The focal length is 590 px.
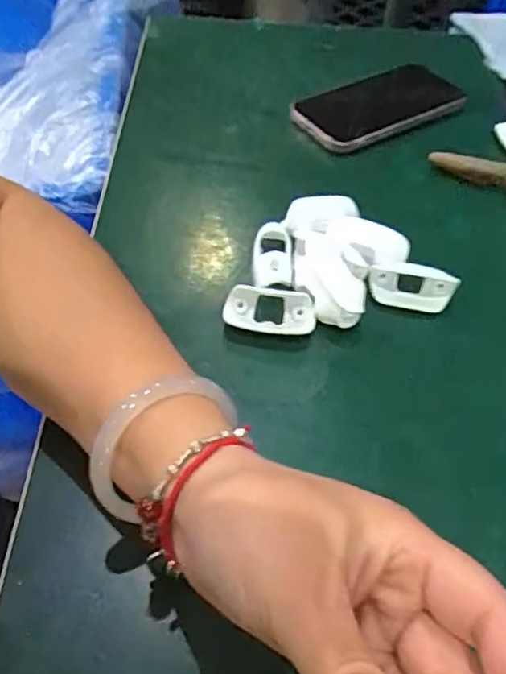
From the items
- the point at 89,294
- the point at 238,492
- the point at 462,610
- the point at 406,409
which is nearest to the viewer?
the point at 462,610

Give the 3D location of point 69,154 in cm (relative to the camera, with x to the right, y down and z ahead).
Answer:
(-15.0, -14.9, 47.9)

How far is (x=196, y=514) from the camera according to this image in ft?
0.66

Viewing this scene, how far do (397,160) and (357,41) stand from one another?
0.19 meters

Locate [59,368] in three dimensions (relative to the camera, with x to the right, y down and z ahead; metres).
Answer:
(-0.087, 0.014, 0.264)

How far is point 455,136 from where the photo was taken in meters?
0.50

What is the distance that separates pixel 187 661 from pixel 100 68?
50.1cm

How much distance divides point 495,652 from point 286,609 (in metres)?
0.06

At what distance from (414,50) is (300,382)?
402 millimetres

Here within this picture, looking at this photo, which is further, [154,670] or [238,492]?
[154,670]

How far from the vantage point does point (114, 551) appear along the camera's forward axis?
268mm

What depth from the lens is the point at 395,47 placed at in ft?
1.87

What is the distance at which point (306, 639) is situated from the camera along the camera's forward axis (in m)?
0.17

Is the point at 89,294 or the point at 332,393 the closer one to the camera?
the point at 89,294

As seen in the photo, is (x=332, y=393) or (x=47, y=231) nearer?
(x=47, y=231)

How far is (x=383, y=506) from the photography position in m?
0.20

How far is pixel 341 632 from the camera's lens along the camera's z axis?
6.69 inches

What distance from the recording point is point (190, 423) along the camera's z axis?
0.783 feet

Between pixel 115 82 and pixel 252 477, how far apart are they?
18.42 inches

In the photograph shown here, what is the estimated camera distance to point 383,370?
0.34m

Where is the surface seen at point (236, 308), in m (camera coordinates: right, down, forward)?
(-0.010, -0.017, 0.353)

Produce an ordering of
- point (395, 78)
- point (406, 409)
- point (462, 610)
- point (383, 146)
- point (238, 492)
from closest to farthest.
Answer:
point (462, 610)
point (238, 492)
point (406, 409)
point (383, 146)
point (395, 78)
